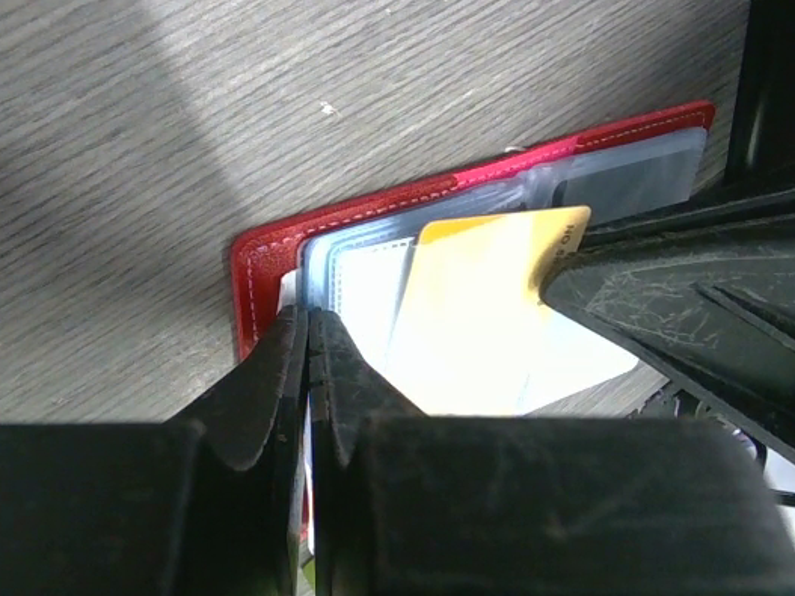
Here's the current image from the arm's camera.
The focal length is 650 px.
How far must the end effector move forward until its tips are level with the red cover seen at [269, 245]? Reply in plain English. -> The forward distance from the fingertips along the gripper's pointing direction to the red cover seen at [269, 245] is 0.006 m.
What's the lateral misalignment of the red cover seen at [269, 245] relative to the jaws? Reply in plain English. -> The left/right gap between the gripper fingers and the red cover seen at [269, 245] measures 0.007 m to the left.
